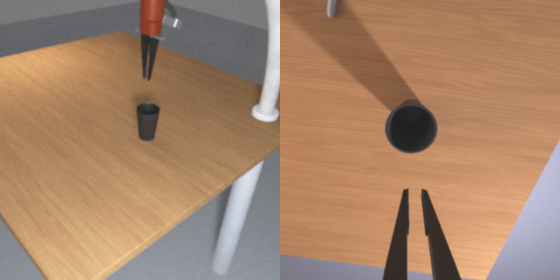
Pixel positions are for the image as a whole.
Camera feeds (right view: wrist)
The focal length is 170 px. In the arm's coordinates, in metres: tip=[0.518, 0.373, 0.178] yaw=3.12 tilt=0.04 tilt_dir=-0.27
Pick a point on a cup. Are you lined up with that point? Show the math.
Cup: at (411, 127)
Spot straight below the gripper: (413, 124)
Offset right in the image: about -0.005 m
Offset up in the image: about -0.002 m
Image right, in the arm's axes = (cos(yaw), sin(yaw)) = (cos(3.12), sin(3.12)) = (-1.000, 0.022)
Image up, in the arm's axes = (-sin(yaw), cos(yaw)) = (-0.022, -1.000)
Move = offset right * image right + offset up * image up = -0.005 * (-1.000, 0.022) + (-0.002) * (-0.022, -1.000) = (0.005, 0.002) m
Goal = tip + move = (0.518, 0.373) + (0.005, 0.002) = (0.523, 0.375) m
Distance to move = sqrt(0.005^2 + 0.002^2) = 0.005 m
Lined up (within 0.02 m)? 0.005 < 0.02, so yes
